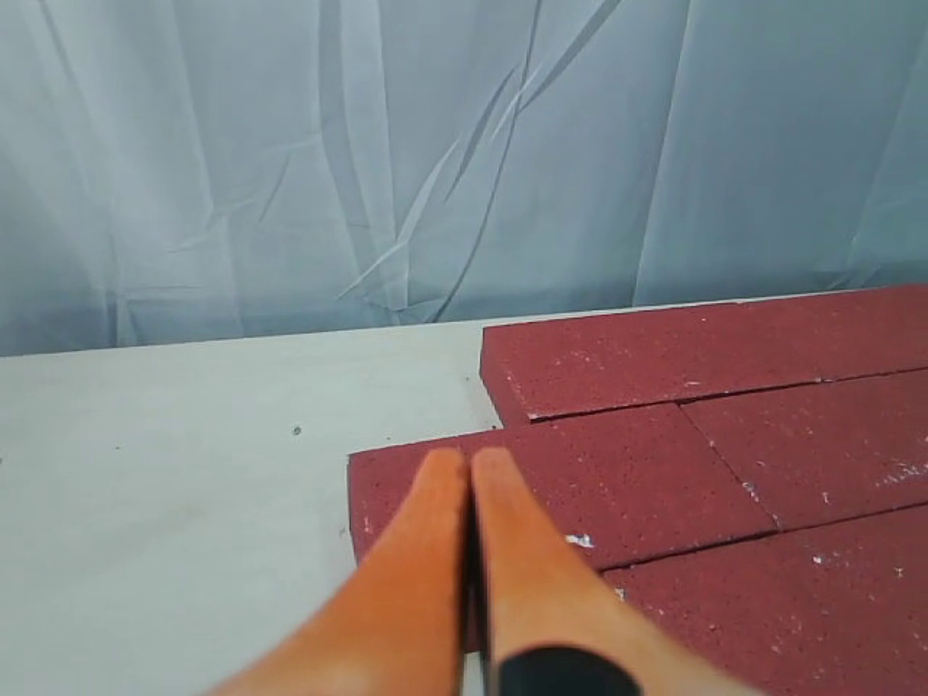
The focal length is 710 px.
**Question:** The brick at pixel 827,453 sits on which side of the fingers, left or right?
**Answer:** Right.

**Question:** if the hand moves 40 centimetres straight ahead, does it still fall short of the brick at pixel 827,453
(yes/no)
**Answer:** No.

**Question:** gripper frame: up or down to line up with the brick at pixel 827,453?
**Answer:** Down.

